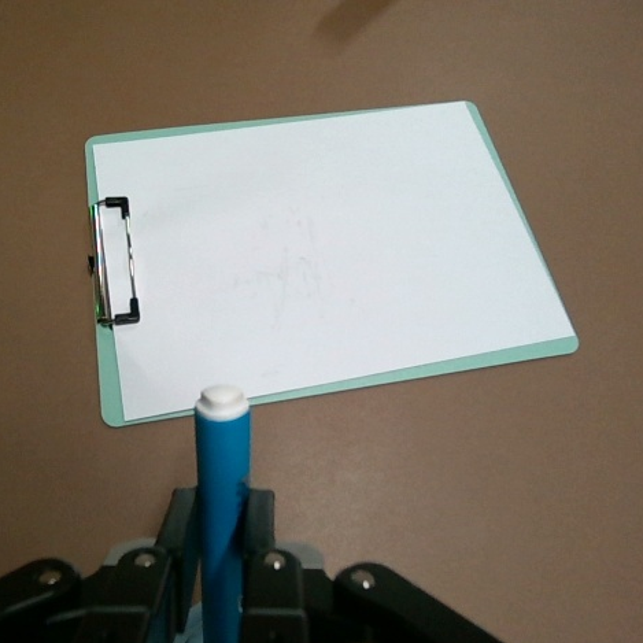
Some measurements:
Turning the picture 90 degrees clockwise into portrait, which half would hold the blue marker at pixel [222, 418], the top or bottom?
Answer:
Top
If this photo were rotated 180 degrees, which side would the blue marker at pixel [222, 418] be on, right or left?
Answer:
Right
